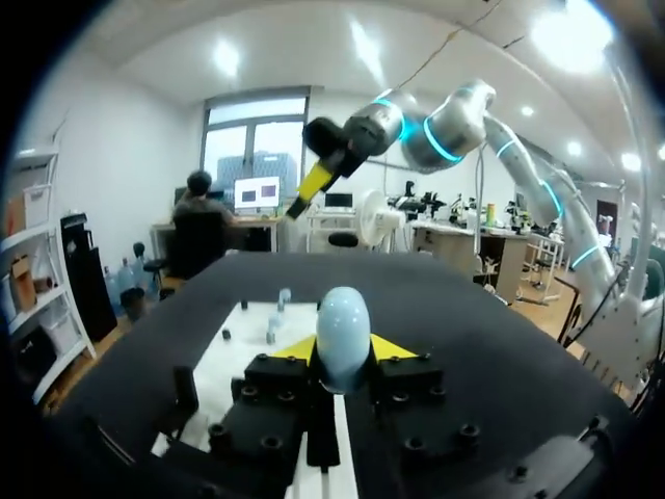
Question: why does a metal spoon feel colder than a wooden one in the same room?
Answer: metal conducts heat away from your hand faster than wood does.

Question: The point at <220, 179> from the point at pixel <343, 330>, distance?
Answer: 3.30 meters

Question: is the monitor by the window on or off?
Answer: it's on, with its screen lit up.

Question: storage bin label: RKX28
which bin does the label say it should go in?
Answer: it should go in bin RKX28.

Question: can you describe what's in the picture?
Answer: a gripper holds a smooth pale blue rounded object over a black table, with a silver robot arm, a seated person and lab benches in the background.

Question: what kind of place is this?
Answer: it looks like a lab or workshop with desks, shelves and equipment around.

Question: Where along the depth axis is the point at pixel <343, 330>, counting from the camera?
Answer: 0.09 meters

Question: Range to the point at <249, 89>?
Answer: 2.16 meters

